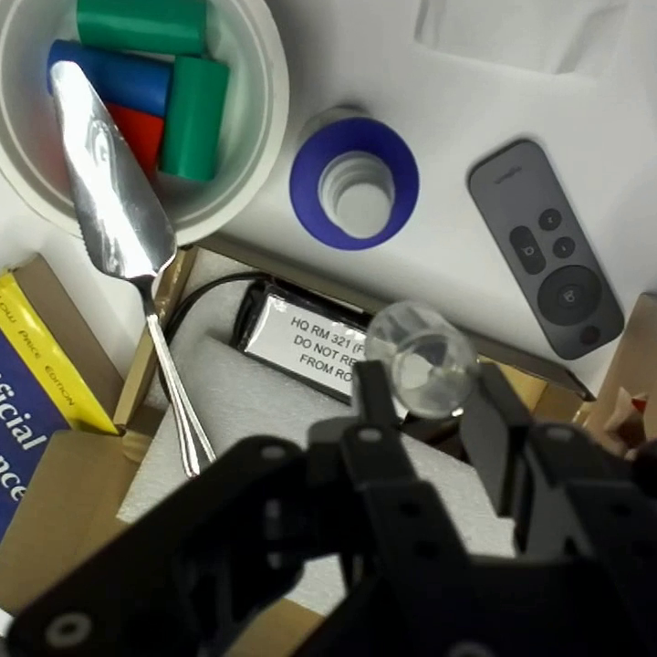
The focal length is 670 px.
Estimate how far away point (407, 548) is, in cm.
8.9
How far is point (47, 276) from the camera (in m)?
0.406
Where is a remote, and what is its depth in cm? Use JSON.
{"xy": [547, 246], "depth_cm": 40.0}
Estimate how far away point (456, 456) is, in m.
0.432
